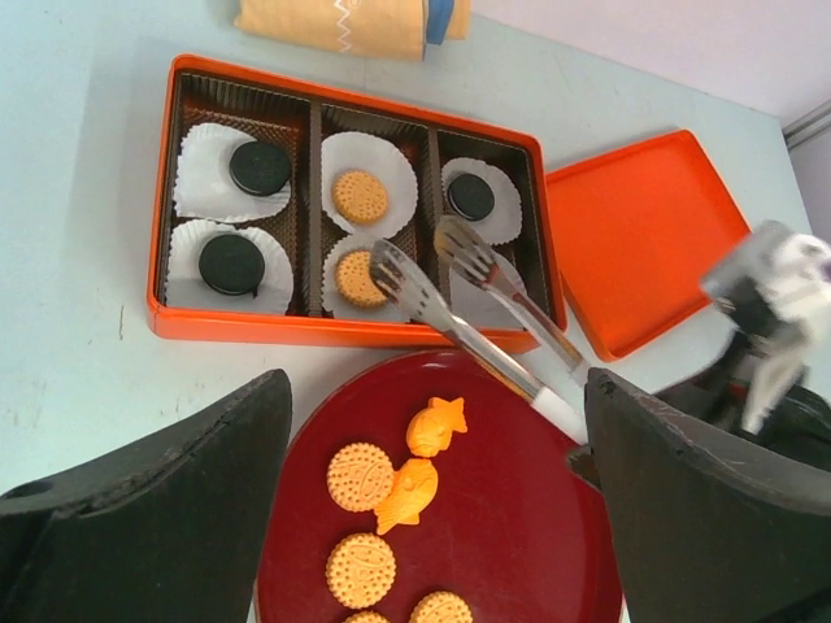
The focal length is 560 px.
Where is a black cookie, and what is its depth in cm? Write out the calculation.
Pixel: (259, 161)
Endpoints: (229, 163), (289, 174)
Apparent size = sqrt((289 - 229)^2 + (174 - 163)^2) = 61 px
True size ≈ 4.6 cm
Distance = focal length * true size / apparent size = 560 * 4.6 / 61 = 42.2 cm
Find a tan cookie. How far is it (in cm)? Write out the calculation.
Pixel: (357, 187)
Endpoints: (339, 176), (381, 218)
Apparent size = sqrt((381 - 339)^2 + (218 - 176)^2) = 59 px
True size ≈ 4.9 cm
Distance = focal length * true size / apparent size = 560 * 4.9 / 59 = 46.5 cm
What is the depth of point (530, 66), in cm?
64.5
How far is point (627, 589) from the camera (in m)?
0.116
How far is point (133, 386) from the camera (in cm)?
37.3
